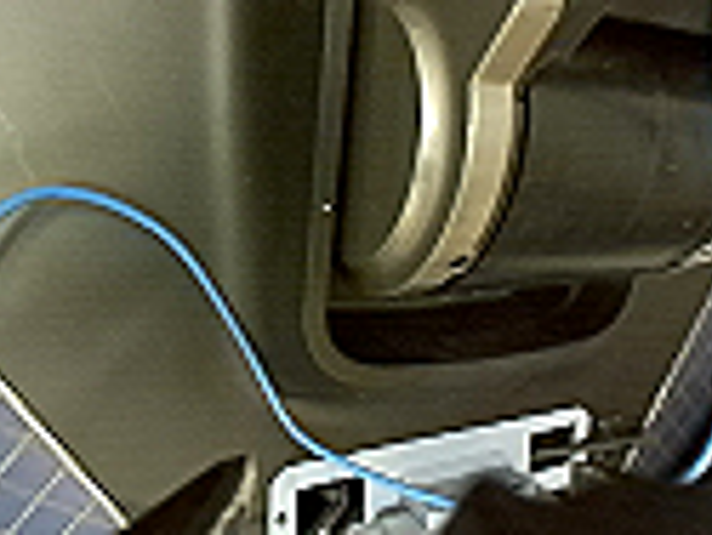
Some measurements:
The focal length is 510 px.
How far is the spot at (589,287) from me, looking through this camera? Report lengths in millimeters. No need to be exact. Reply in plain English.

The scene depth at the spot at (589,287) is 325 millimeters.

How far is the spot at (703,150) from me, looking through this camera? Report lengths in millimeters. No need to be exact. Reply in plain English.

The scene depth at the spot at (703,150) is 206 millimeters.

How far is the spot at (487,59) from me, looking through this camera? Report lengths in millimeters. No need to be exact. Reply in plain English.

The scene depth at the spot at (487,59) is 152 millimeters.

How far is the spot at (538,424) from me, looking through this camera? Report lengths in millimeters. No need to be exact. Reply in plain English.

The scene depth at the spot at (538,424) is 325 millimeters.

